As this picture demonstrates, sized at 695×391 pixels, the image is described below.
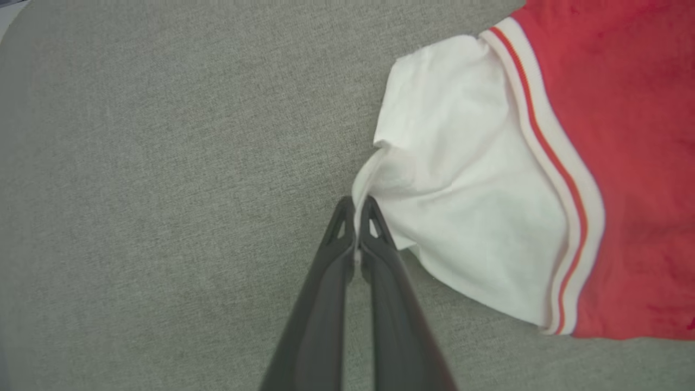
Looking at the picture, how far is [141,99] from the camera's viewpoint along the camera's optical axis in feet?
0.543

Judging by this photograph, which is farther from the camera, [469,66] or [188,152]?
[188,152]

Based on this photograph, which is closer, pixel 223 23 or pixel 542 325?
pixel 542 325

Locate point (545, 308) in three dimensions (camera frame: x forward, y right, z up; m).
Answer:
(0.127, 0.098, -0.060)

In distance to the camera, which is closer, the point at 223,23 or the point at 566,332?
the point at 566,332

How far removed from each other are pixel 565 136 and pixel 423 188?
77 millimetres

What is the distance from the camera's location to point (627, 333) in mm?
125

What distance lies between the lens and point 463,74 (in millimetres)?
135

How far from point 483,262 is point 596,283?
57 mm

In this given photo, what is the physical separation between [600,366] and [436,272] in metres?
0.102

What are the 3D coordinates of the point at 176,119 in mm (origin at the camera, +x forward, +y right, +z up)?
(160, -104, 42)

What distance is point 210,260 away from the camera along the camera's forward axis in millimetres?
148

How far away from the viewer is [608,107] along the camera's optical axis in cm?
12.8

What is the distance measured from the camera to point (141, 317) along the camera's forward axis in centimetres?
15.1

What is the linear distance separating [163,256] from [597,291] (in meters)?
0.231

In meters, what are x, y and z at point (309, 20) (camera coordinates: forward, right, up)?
(0.157, -0.022, 0.100)

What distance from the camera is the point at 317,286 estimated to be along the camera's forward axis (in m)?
0.066

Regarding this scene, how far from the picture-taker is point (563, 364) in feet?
0.424

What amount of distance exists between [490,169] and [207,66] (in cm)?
17.3

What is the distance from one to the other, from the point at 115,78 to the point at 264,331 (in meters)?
0.189

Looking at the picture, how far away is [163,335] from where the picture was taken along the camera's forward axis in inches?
5.83
